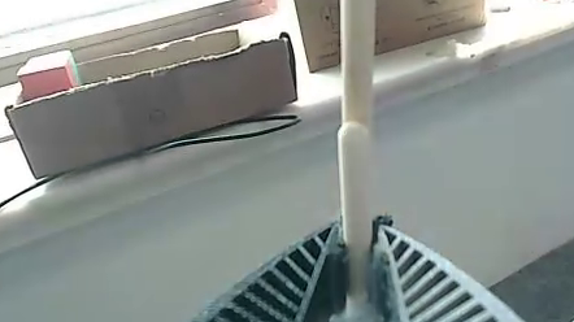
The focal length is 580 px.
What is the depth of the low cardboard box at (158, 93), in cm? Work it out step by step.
Real size ≈ 18.0 cm
Edges: (15, 134), (293, 55)
Apparent size = √((293 - 15)² + (134 - 55)²) = 289 px
Depth = focal length · real size / apparent size = 580 · 18.0 / 289 = 36.1 cm
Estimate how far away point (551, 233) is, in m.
0.650
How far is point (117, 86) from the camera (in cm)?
37.3
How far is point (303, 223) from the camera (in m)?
0.491
